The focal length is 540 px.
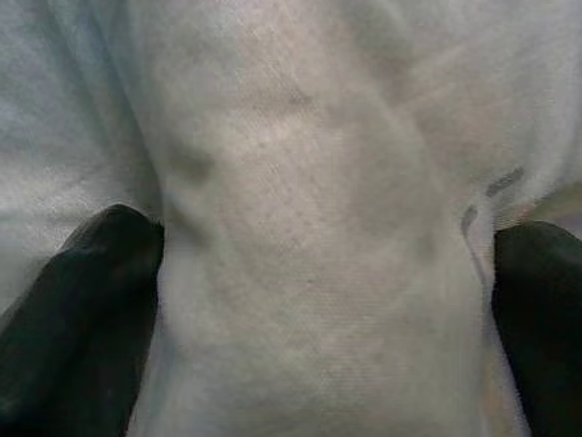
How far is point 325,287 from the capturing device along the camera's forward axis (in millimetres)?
64

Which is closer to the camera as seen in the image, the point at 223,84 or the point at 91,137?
the point at 223,84

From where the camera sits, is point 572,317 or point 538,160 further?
point 538,160

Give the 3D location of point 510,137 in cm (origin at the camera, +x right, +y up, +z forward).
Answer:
(3.6, 1.3, 9.0)

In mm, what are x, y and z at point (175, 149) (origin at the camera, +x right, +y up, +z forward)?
(-15, 9, 68)

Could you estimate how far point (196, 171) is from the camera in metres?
0.066

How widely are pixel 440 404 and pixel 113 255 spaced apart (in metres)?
0.046

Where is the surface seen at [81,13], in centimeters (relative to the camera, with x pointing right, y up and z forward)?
(-3.1, 3.0, 8.0)

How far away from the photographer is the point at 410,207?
0.230 feet

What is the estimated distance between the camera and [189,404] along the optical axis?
0.228 feet

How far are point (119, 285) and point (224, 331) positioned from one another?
0.050 feet

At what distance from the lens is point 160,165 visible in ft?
0.244

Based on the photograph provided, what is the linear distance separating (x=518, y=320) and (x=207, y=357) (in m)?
0.048

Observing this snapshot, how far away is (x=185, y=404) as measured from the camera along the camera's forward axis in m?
0.070

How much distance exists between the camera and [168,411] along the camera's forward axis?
0.238ft

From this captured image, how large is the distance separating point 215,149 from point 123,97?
3.0cm

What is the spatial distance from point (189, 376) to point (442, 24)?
6.0 centimetres

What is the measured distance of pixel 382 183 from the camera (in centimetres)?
6.8

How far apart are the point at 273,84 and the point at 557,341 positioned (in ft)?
0.169

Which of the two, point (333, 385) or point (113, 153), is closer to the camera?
point (333, 385)

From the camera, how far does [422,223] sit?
71 mm
